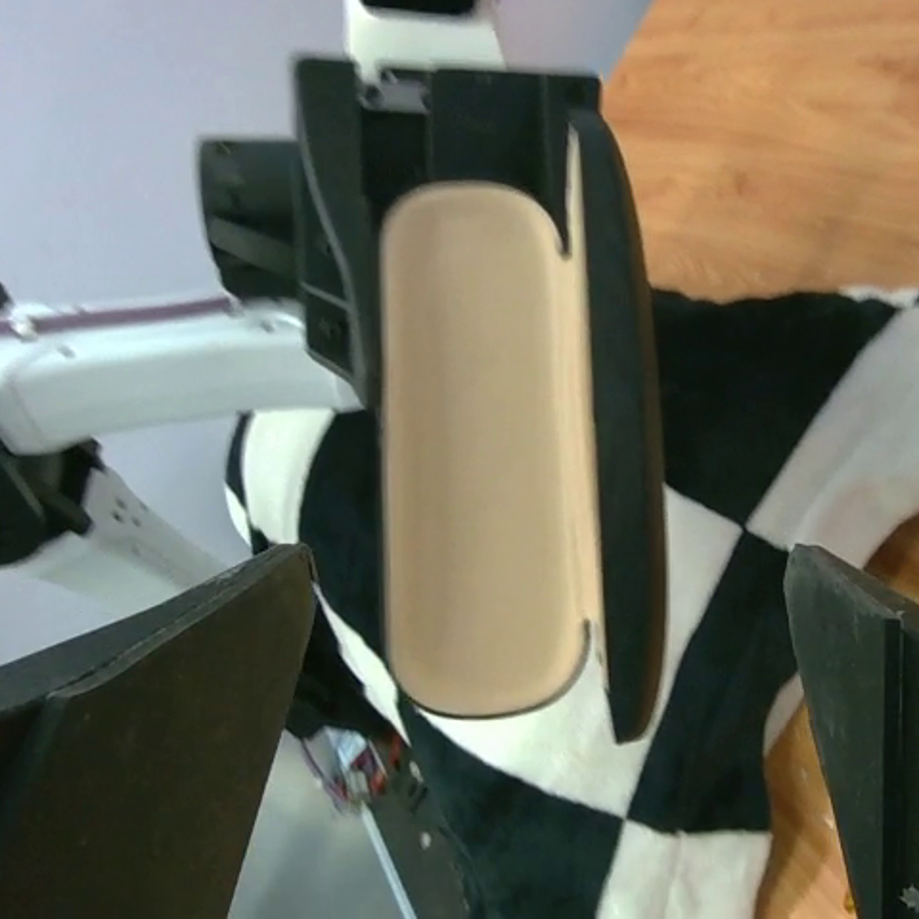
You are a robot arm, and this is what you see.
In the photo, the small cloth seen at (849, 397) is found to the right of the gripper.
The forward offset of the small cloth from the gripper's fingertips along the tool axis is 182 millimeters.
